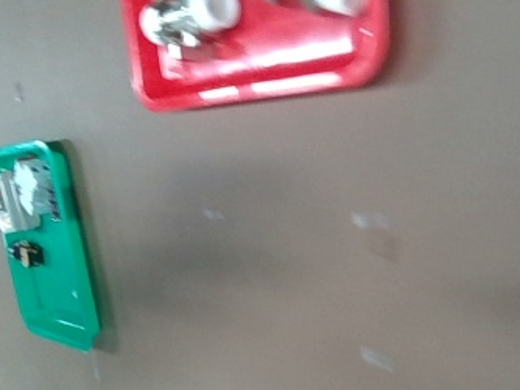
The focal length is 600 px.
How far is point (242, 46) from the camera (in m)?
0.572
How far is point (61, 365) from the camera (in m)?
1.118
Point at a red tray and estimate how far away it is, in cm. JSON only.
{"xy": [284, 49], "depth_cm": 53.5}
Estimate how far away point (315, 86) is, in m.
0.500
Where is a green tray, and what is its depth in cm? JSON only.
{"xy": [55, 297], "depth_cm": 104.3}
